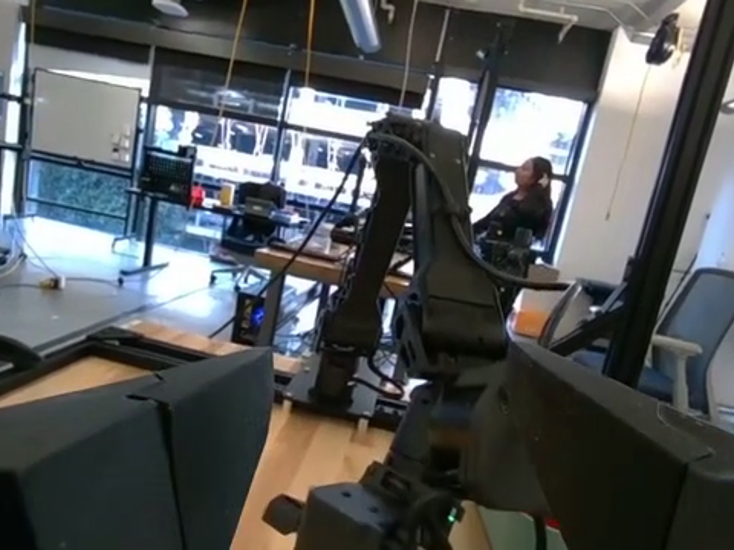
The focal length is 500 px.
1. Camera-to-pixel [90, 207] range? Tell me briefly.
That's 4.49 meters.
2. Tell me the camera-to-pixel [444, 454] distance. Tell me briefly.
It's about 0.30 meters away.
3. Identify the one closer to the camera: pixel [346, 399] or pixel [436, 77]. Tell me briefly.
It looks like pixel [346, 399] is nearer.
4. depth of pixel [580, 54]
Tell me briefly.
Roughly 4.48 meters.
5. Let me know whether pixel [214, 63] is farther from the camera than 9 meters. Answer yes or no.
no
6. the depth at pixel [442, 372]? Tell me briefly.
Around 0.32 meters.
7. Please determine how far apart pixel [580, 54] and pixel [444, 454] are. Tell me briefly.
About 5.02 meters.
